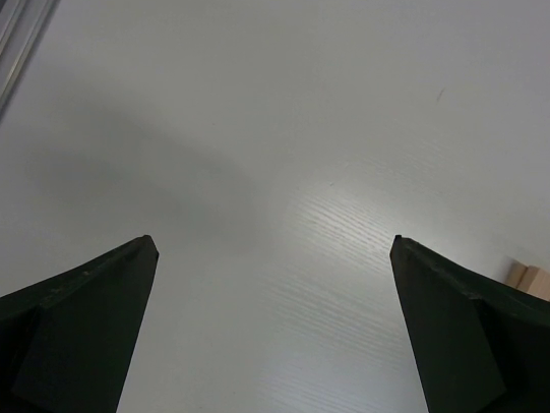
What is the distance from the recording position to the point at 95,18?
1.118 feet

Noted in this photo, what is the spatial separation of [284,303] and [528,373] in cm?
31.1

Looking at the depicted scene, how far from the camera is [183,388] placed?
0.366m

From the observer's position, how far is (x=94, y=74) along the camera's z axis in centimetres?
34.3

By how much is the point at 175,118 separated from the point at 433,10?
259 millimetres

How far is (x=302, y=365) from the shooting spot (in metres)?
0.373

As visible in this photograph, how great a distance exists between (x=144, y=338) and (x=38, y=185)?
0.161 meters

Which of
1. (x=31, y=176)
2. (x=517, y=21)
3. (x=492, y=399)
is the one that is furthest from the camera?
(x=517, y=21)

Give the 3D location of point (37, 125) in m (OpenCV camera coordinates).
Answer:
(-0.202, -0.069, 0.342)

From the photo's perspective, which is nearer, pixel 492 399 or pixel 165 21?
pixel 492 399

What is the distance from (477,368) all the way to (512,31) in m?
0.397

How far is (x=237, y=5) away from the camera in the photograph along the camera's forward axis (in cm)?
34.9

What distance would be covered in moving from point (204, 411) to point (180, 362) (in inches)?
2.02

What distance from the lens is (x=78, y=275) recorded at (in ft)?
0.351

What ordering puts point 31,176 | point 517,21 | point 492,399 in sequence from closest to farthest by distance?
point 492,399 < point 31,176 < point 517,21

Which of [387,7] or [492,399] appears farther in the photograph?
[387,7]

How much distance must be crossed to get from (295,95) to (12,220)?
0.267 meters

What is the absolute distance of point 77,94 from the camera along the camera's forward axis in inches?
13.52

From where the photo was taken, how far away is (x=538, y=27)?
1.216 ft

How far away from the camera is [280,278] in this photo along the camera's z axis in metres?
0.366

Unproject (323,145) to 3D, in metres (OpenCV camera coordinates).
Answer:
(0.045, -0.055, 0.362)

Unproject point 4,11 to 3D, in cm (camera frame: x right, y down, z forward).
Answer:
(-23.5, -17.0, 34.9)

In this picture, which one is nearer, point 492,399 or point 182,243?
point 492,399
